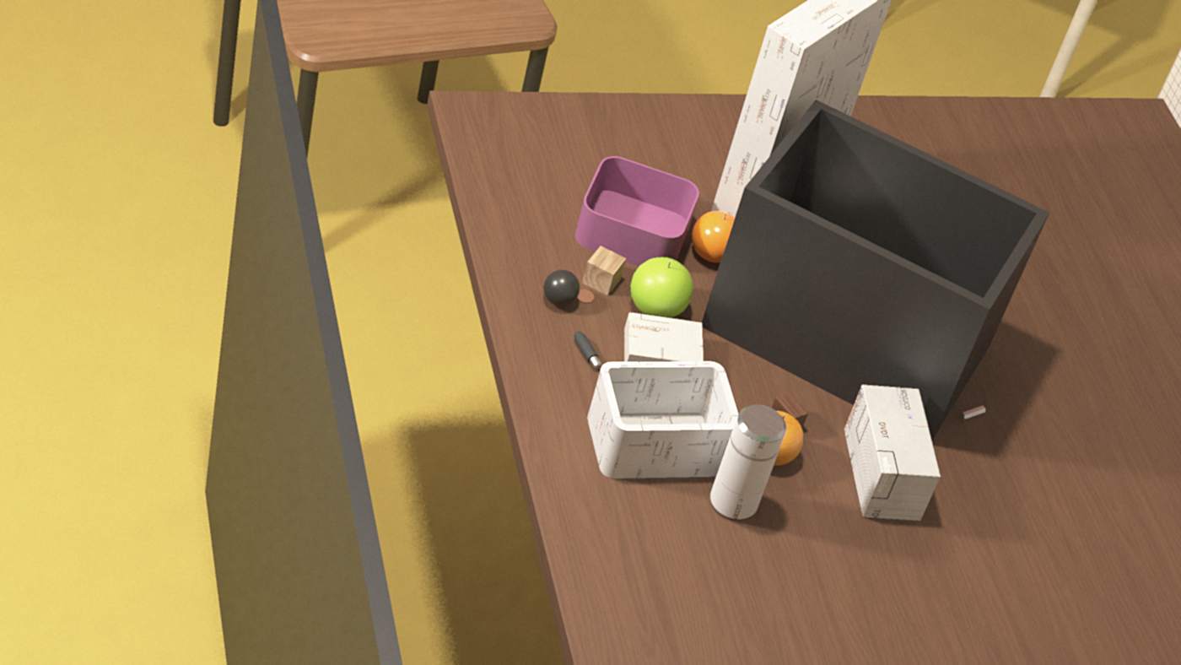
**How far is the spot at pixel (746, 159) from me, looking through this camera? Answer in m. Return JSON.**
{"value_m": 2.65}

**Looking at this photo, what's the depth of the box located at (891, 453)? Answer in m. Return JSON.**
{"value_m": 2.43}

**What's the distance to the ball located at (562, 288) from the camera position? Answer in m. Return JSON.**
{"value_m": 2.57}

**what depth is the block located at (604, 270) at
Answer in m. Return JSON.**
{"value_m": 2.61}

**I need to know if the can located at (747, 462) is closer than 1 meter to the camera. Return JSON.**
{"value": false}

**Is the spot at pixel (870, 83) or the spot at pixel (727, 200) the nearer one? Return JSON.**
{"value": "spot at pixel (727, 200)"}

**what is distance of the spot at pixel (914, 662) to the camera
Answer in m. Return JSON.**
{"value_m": 2.33}

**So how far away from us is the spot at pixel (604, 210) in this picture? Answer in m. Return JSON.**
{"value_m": 2.73}

